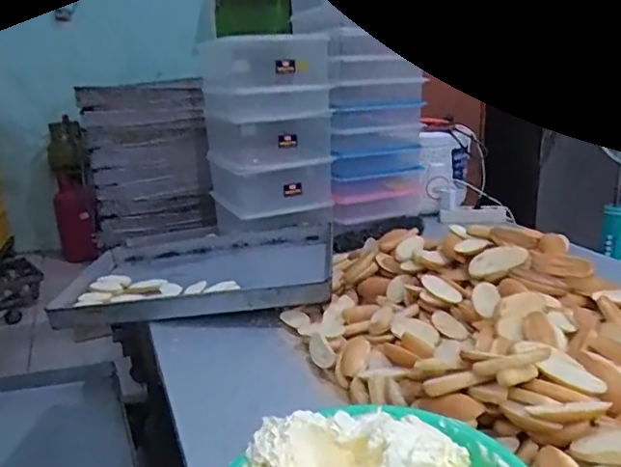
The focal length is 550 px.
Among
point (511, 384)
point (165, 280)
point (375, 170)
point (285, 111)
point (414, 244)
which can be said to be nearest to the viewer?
point (511, 384)

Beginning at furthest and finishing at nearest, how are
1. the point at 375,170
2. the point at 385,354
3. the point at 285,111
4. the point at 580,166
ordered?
the point at 580,166 > the point at 375,170 > the point at 285,111 > the point at 385,354

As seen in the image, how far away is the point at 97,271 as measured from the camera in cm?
132.4

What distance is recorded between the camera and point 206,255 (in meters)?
1.35

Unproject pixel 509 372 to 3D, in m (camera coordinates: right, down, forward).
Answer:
(0.233, 0.163, 0.639)

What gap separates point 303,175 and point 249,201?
156 millimetres

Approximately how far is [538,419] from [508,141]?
156.4 centimetres

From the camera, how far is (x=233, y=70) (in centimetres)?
158.9

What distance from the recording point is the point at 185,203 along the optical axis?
1.65 meters

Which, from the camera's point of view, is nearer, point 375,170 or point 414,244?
point 414,244

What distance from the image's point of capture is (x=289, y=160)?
139.8 centimetres

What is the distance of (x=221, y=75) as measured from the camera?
1.57 m

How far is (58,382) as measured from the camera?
1.53 metres

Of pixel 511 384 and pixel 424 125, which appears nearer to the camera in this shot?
pixel 511 384

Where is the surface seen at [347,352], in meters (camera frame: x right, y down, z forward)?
(0.060, 0.193, 0.888)

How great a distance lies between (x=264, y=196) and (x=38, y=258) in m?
1.49

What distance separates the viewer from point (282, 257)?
52.12 inches

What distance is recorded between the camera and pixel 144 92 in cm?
149.4

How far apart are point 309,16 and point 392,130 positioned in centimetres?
40.6

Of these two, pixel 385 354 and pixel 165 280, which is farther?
pixel 165 280

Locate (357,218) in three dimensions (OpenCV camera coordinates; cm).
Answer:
(13.1, -4.2, 153.2)

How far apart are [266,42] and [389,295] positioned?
966 millimetres

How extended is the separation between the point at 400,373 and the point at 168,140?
1.12m
